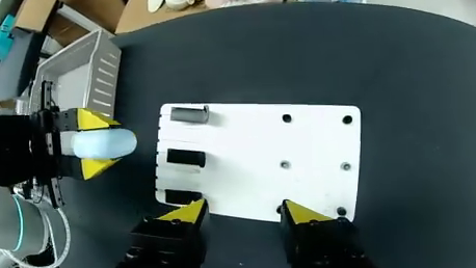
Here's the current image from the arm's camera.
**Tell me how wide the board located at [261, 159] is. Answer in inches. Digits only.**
6

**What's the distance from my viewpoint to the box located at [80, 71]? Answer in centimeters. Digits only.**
44

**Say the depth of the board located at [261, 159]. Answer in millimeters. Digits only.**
288

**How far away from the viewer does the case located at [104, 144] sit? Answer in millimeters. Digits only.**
141

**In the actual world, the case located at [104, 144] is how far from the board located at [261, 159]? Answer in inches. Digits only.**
8

